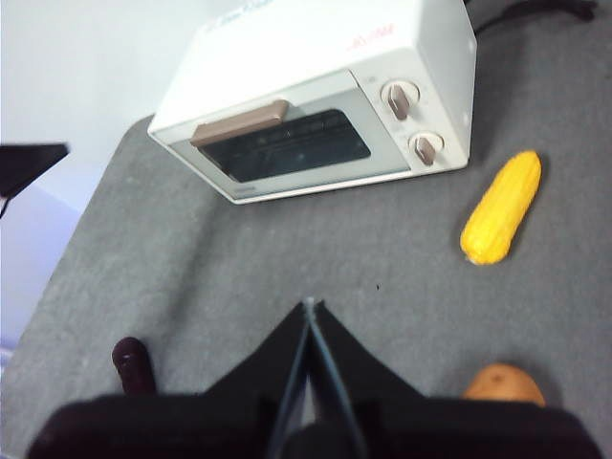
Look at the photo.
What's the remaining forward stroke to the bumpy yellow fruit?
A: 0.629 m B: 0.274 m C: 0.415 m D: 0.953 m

B

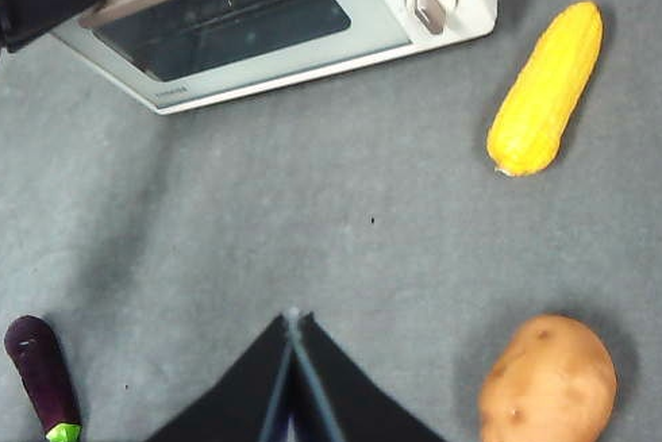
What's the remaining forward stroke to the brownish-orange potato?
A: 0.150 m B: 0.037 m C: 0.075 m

A

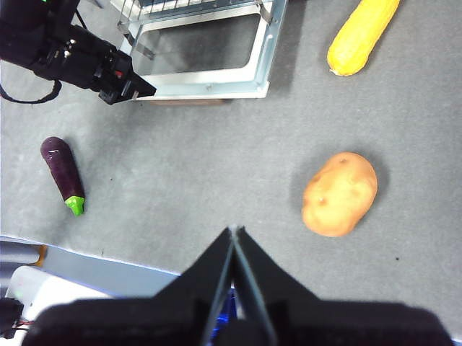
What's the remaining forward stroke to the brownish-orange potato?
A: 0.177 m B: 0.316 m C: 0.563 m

A

